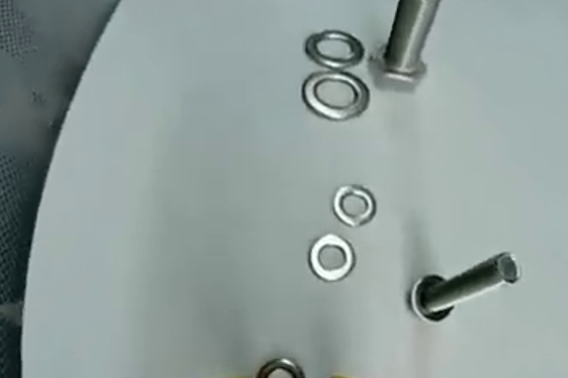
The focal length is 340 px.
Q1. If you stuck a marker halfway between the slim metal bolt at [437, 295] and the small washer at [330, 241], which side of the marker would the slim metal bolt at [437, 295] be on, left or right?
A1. right

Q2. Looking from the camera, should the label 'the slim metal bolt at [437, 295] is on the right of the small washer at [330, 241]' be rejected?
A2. no

